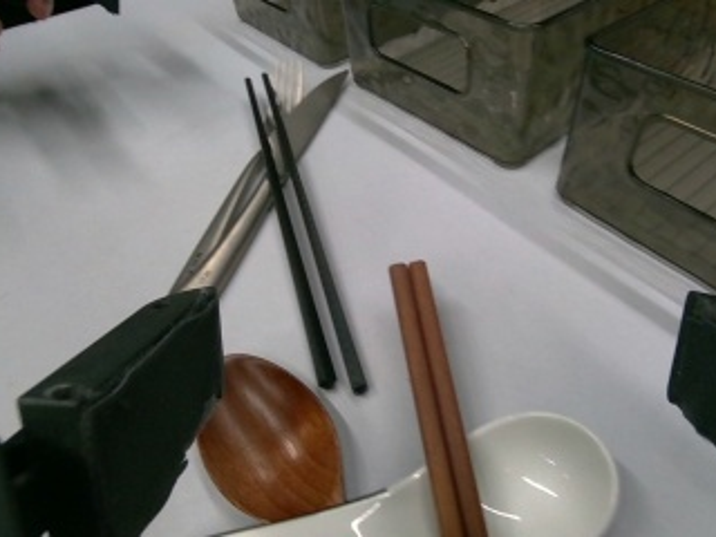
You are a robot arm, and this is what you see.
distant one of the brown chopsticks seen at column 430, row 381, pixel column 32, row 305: Pixel column 32, row 305
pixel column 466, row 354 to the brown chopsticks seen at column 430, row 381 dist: 31 millimetres
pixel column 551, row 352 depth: 180 millimetres
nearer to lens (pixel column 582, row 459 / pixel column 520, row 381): Pixel column 582, row 459
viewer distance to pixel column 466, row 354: 186 millimetres
